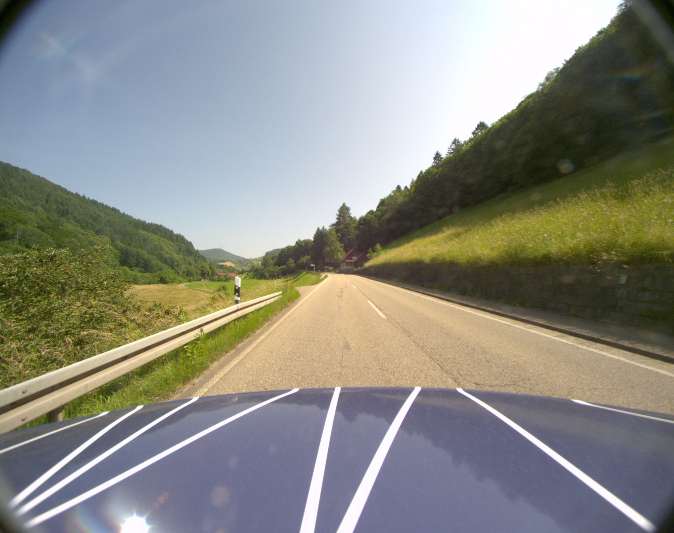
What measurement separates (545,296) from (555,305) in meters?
0.54

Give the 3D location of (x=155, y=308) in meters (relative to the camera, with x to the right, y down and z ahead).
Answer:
(-4.45, 0.94, 5.75)

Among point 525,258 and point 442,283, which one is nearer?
point 525,258

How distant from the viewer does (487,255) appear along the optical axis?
11384 mm

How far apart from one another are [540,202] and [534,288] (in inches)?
957

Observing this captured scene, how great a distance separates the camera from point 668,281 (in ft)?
16.4

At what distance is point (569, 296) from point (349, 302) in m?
7.83

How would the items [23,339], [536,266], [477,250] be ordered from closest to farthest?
[23,339]
[536,266]
[477,250]

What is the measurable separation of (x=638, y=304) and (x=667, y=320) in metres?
0.59

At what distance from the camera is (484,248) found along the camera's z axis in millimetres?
12109

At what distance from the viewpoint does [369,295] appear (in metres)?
14.8

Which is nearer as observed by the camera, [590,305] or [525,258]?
[590,305]

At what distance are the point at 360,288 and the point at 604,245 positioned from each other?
48.1 feet

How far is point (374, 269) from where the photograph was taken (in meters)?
45.8

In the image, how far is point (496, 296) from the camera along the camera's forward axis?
1012 cm

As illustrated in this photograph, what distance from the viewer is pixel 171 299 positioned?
2752 inches

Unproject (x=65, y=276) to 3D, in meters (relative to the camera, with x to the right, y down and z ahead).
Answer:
(-6.90, 0.19, 5.99)

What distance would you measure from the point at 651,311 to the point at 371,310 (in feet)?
23.0

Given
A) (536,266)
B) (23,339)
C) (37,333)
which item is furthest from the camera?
(536,266)

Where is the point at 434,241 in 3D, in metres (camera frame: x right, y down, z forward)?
(12.80, -3.67, 31.49)

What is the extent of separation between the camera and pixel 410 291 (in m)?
16.7

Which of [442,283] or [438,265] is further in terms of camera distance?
[438,265]

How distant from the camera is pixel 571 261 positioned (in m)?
7.14
